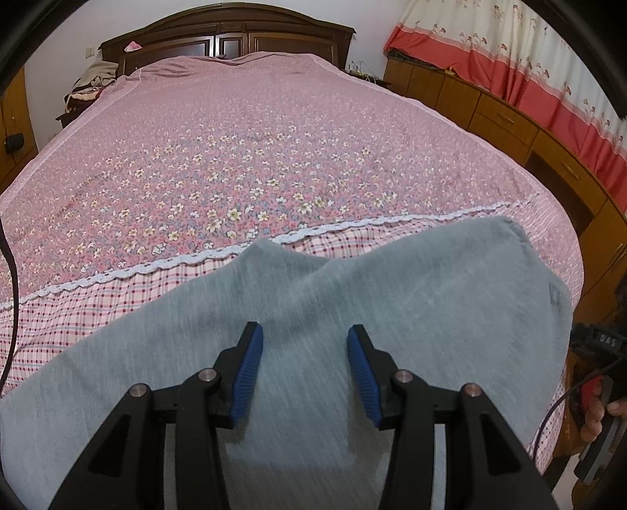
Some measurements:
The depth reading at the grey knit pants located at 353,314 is 12.0 cm.
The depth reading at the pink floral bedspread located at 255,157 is 22.8 cm.
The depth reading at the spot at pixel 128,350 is 9.1 cm.
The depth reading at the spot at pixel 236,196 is 18.4 cm.
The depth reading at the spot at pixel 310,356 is 10.6 cm.
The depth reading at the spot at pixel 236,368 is 8.0 cm.
